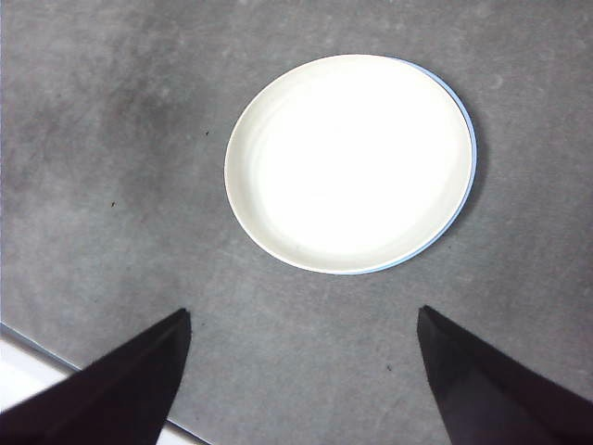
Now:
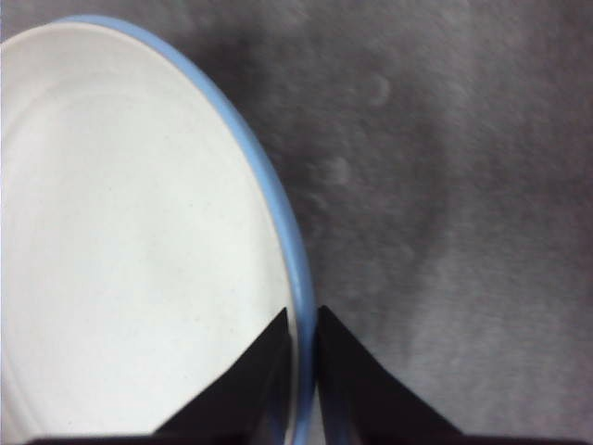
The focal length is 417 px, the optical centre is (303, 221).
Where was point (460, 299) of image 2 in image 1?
[518, 192]
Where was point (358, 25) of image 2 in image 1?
[489, 46]
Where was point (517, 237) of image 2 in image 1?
[556, 166]
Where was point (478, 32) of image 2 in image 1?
[556, 65]
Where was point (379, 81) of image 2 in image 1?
[496, 75]
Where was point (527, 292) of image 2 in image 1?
[556, 193]
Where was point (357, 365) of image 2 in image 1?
on the gripper
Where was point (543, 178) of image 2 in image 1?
[576, 140]
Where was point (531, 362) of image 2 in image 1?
[551, 227]
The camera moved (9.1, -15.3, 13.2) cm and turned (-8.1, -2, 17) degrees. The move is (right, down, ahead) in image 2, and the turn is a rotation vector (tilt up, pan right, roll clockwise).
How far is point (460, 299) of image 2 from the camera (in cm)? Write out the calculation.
Same point in image 1: (518, 192)
Lens distortion: small
Without the rotation = (518, 192) rotated by (8.1, 2, -17) degrees = (516, 64)
Parallax in y = 64 − 299 = -235 px
Pixels from centre = 64 − 221 = -157 px
Depth = (focal length × move down − pixels from centre × move ahead) ÷ parallax = (417 × (-15.3) − (-157) × 13.2) ÷ (-235) = (-6380.1 − (-2072.4)) ÷ (-235) = -4307.7 ÷ (-235) = 18.3 cm
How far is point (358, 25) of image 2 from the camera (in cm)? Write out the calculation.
Same point in image 1: (489, 46)
Lens distortion: small
Without the rotation = (489, 46) rotated by (8.1, 2, -17) degrees = (448, -86)
Parallax in y = -86 − 25 = -111 px
Pixels from centre = -86 − 221 = -307 px
Depth = (focal length × move down − pixels from centre × move ahead) ÷ parallax = (417 × (-15.3) − (-307) × 13.2) ÷ (-111) = (-6380.1 − (-4052.4)) ÷ (-111) = -2327.7 ÷ (-111) = 21.0 cm
